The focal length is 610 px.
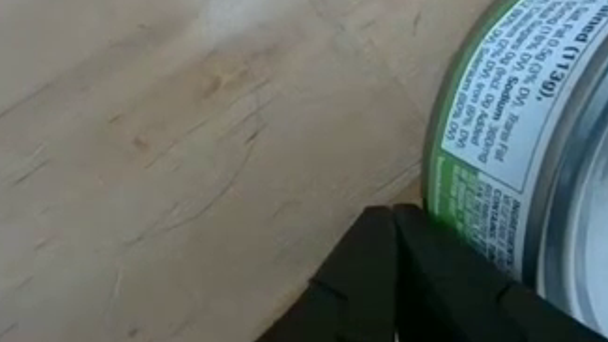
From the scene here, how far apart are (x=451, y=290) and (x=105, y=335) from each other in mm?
54

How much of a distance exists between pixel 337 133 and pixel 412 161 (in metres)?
0.015

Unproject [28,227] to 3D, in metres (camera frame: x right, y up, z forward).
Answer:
(-0.038, -0.008, 0.087)

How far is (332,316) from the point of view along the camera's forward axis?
67mm

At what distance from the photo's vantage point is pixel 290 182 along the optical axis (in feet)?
0.323

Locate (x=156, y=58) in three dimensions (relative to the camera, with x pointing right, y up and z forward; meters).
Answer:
(-0.021, 0.016, 0.085)

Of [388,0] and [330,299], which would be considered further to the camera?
[388,0]

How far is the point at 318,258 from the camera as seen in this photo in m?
0.105

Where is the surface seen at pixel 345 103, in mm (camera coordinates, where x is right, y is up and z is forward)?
(7, 11, 97)

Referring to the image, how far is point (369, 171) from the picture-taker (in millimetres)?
102

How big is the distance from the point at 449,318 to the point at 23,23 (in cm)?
6.4

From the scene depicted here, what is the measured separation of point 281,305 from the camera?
0.105 meters

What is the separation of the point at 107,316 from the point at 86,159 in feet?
0.083

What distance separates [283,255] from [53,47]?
1.88 inches

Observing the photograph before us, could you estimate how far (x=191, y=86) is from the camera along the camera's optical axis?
88 mm

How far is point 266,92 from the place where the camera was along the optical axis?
3.63 inches

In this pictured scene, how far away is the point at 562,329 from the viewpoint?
0.207 ft

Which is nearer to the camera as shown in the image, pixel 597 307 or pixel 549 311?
pixel 549 311

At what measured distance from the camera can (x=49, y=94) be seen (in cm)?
8.2

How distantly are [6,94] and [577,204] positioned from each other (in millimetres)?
80

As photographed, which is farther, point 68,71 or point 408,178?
point 408,178
